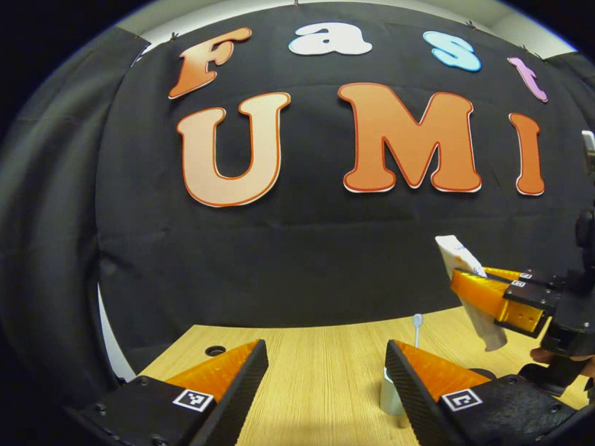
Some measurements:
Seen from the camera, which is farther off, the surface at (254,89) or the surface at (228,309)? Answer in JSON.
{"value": "surface at (228,309)"}

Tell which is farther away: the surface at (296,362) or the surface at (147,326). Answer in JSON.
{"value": "surface at (147,326)"}

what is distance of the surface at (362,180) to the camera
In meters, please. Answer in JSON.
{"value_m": 0.527}

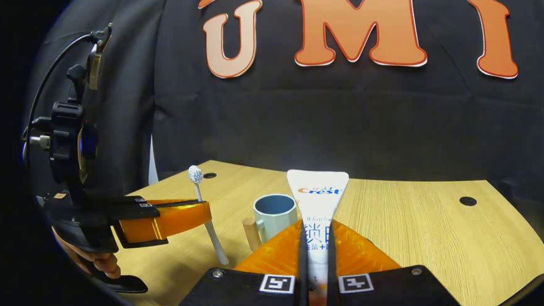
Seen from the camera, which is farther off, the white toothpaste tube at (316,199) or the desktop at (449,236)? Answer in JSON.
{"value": "desktop"}

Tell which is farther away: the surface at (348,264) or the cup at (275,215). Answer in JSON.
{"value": "cup at (275,215)"}

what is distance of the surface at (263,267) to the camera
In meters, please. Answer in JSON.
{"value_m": 0.088}

